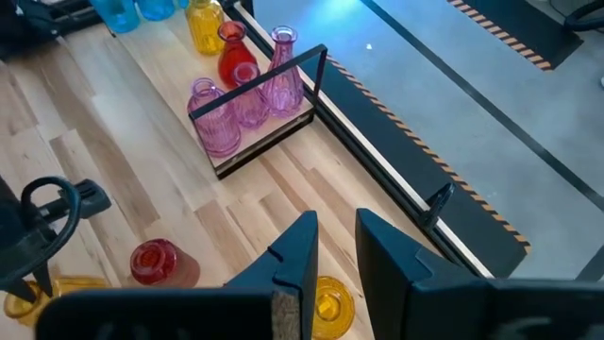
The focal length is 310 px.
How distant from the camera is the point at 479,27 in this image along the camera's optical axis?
204.2cm

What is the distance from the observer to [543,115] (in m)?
1.76

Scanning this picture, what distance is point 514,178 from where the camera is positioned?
5.114 feet

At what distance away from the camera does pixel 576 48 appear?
203.7 centimetres

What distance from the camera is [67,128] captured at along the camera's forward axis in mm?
520

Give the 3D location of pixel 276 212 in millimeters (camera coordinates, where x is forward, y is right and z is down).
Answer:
(492, -53, 67)

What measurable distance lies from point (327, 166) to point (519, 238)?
1328 mm

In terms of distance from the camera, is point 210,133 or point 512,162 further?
point 512,162

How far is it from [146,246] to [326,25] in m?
1.90

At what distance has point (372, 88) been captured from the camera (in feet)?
5.68

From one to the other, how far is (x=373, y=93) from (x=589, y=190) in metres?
1.22

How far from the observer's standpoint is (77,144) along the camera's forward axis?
1.672 ft

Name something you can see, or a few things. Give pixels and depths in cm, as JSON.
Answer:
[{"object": "yellow vase", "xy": [329, 301], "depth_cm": 36.2}]

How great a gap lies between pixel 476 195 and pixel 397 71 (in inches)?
32.61

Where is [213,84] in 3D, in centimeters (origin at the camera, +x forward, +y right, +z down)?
(38.7, -12.0, -10.8)

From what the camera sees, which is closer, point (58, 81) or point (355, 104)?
point (58, 81)

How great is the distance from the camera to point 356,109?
162.9 centimetres

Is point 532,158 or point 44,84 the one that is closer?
point 44,84
